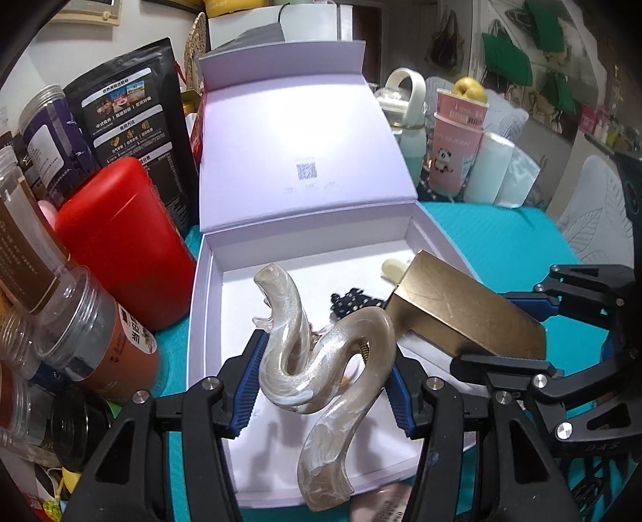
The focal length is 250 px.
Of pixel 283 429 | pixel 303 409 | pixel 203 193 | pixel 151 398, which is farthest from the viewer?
pixel 203 193

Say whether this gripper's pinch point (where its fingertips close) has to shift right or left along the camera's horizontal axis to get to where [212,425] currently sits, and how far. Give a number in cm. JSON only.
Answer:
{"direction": "left", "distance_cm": 3.1}

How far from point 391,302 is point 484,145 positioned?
0.342m

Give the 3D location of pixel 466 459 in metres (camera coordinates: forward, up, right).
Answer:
(0.124, -0.147, 0.115)

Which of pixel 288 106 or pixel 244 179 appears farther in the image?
pixel 288 106

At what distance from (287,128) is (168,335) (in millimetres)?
252

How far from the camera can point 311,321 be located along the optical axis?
213mm

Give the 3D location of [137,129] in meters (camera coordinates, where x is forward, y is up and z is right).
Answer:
(0.175, 0.151, -0.195)

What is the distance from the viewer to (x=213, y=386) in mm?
73

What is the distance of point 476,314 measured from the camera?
103mm

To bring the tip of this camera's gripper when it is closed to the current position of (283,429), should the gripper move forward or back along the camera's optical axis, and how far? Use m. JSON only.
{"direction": "forward", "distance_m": 0.022}

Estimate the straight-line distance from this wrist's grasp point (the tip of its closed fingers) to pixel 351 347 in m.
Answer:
0.034

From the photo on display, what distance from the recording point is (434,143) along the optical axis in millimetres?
322

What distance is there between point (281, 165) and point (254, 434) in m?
0.241

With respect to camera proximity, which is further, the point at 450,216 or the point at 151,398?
the point at 450,216

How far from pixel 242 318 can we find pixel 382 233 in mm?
171

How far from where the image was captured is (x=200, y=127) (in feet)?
0.742

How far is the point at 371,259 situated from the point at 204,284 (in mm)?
169

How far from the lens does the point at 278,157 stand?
0.231 m

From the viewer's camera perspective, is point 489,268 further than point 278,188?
Yes

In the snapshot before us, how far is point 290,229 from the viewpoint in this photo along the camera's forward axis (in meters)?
0.233

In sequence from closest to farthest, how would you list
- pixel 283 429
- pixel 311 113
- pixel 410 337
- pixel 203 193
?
pixel 410 337 → pixel 283 429 → pixel 203 193 → pixel 311 113

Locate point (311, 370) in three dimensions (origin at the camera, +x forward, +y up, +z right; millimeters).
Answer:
(95, -40, -3)

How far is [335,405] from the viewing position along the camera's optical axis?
0.088 meters

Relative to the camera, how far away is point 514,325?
0.325 feet

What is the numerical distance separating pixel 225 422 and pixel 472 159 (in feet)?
1.402

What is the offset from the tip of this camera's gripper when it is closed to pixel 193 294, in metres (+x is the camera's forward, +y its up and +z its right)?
(0.037, 0.017, -0.095)
